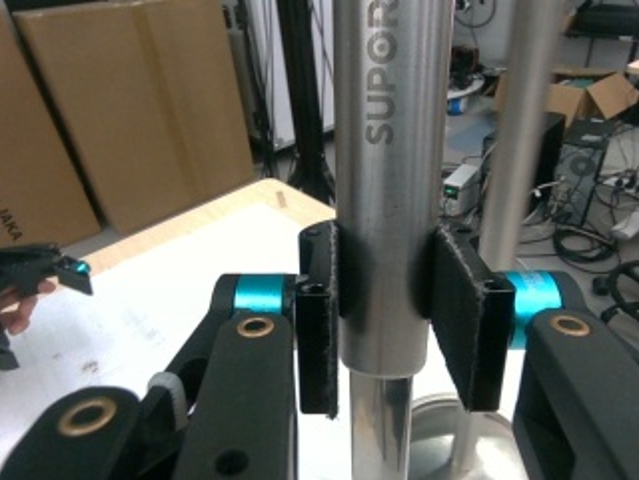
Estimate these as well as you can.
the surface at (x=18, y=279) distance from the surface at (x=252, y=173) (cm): 190.2
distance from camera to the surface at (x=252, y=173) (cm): 229.8
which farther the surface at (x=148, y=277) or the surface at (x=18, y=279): surface at (x=148, y=277)
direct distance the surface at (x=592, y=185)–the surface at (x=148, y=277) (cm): 156.9
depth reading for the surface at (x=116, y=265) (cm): 67.4
